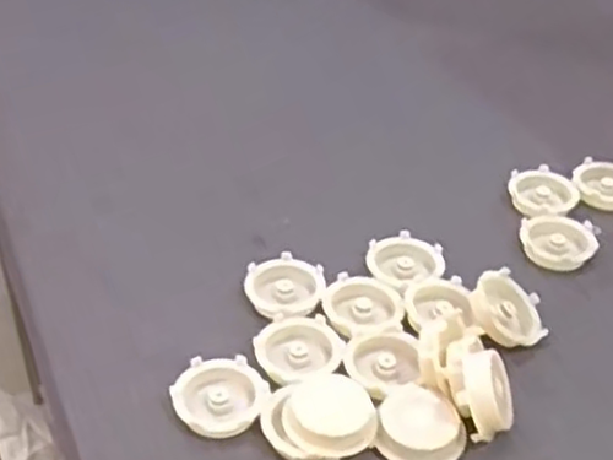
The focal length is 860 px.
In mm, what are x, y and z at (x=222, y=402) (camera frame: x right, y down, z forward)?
(-54, 111, 550)

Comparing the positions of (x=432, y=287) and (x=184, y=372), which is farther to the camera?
(x=432, y=287)

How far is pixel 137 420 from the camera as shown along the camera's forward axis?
54.3cm

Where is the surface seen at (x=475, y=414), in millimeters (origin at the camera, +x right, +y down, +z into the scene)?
(102, 111, 519)

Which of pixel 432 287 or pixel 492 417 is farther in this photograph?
pixel 432 287

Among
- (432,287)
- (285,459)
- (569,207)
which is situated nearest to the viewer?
(285,459)

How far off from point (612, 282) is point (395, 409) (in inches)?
9.09

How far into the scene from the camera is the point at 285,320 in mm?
604

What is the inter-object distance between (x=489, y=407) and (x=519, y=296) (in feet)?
0.379

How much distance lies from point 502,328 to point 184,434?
0.229m

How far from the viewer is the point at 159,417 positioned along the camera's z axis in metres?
0.544

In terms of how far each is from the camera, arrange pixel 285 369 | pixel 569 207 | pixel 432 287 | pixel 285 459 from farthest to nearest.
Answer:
pixel 569 207
pixel 432 287
pixel 285 369
pixel 285 459

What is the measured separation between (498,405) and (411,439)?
5.7 cm

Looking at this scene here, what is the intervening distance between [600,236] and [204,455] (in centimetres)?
37.5

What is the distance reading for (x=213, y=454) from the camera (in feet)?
1.742

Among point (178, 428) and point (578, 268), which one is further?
point (578, 268)

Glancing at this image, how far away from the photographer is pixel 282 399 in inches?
21.48

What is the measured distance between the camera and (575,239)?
692mm

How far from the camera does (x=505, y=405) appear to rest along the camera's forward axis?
20.82 inches

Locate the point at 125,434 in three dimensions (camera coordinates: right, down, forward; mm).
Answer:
(-114, 129, 536)

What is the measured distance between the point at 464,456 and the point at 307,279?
18.2cm

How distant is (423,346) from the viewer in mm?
556

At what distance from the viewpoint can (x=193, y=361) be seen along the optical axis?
56.4 centimetres
